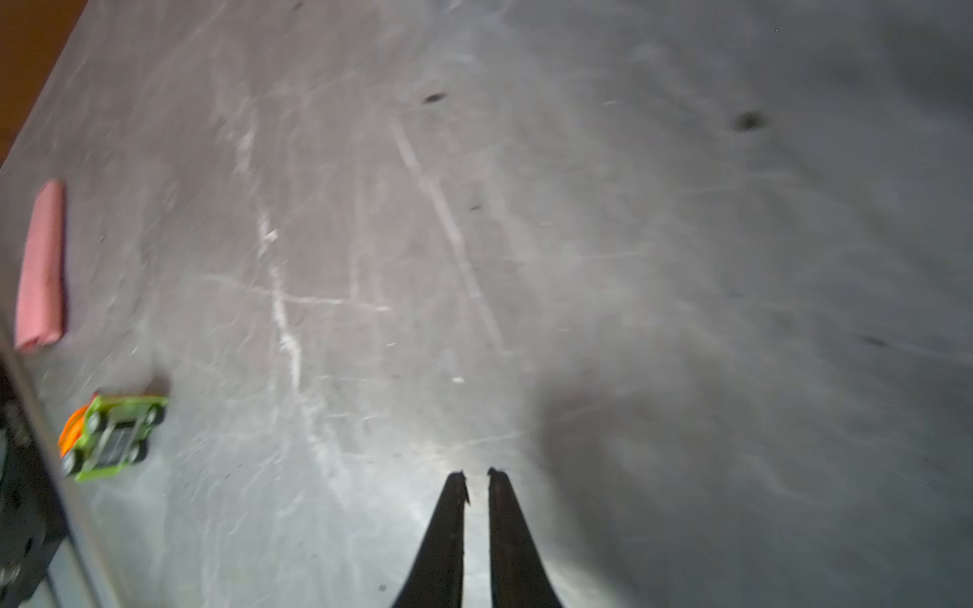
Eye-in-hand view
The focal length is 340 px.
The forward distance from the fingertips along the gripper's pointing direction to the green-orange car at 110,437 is 7 centimetres.
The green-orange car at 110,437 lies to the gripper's left.
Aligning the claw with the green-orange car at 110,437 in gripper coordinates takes 20 centimetres to the left and 6 centimetres down.
